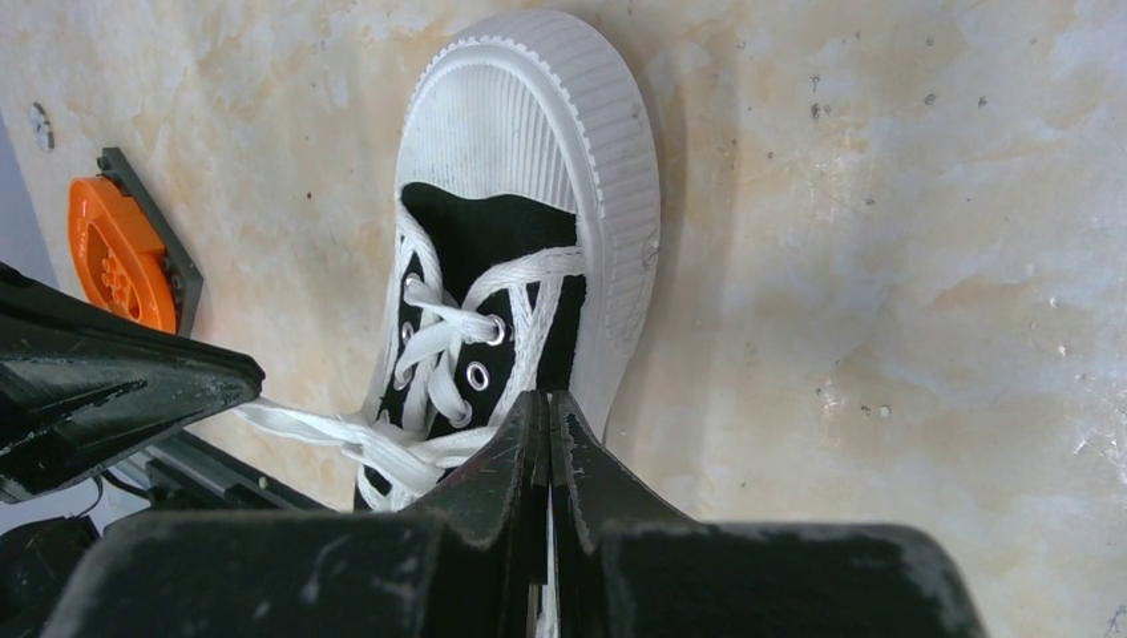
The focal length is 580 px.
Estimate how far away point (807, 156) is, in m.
0.150
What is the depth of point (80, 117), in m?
0.440
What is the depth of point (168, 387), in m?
0.202
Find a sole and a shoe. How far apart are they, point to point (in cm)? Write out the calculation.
Sole: pixel (537, 43), depth: about 14.3 cm
Shoe: pixel (526, 166), depth: about 14.9 cm
Offset across the image: about 3.0 cm
Depth offset = 14.9 - 14.3 = 0.6 cm
Distance = sqrt(offset across the image^2 + depth offset^2) = sqrt(3.0^2 + 0.6^2) = 3.1 cm
